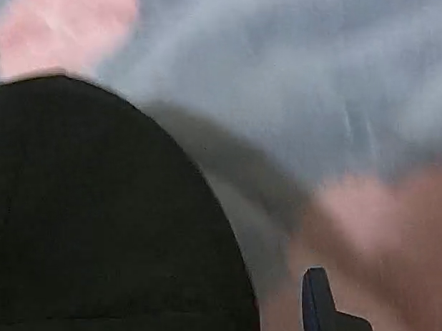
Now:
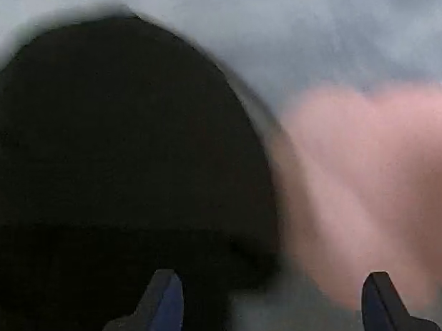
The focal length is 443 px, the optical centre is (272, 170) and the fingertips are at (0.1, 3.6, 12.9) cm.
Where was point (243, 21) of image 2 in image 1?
[235, 107]
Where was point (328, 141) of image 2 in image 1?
[347, 242]
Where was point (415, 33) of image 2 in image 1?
[430, 96]
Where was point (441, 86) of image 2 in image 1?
out of view
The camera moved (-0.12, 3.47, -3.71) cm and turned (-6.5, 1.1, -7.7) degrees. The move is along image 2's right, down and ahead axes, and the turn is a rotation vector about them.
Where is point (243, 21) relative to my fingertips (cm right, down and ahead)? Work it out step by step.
In image 1: (235, 107)
Lens distortion: too large to triangulate
Depth by eye ~ 32.2 cm
Right of the camera ~ -2.2 cm
Down from the camera ~ -11.3 cm
Offset = (right, down, depth) - fingertips = (-2.2, -11.3, 32.2) - (0.1, 3.6, 12.9) = (-2.3, -14.9, 19.3) cm
Between the fingers? no
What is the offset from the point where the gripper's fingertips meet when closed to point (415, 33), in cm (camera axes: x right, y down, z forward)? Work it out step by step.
In image 1: (430, 96)
Lens distortion: too large to triangulate
Depth by eye ~ 27.3 cm
Right of the camera ~ 9.4 cm
Down from the camera ~ -9.0 cm
Offset = (right, down, depth) - fingertips = (9.4, -9.0, 27.3) - (0.1, 3.6, 12.9) = (9.3, -12.6, 14.4) cm
Between the fingers? no
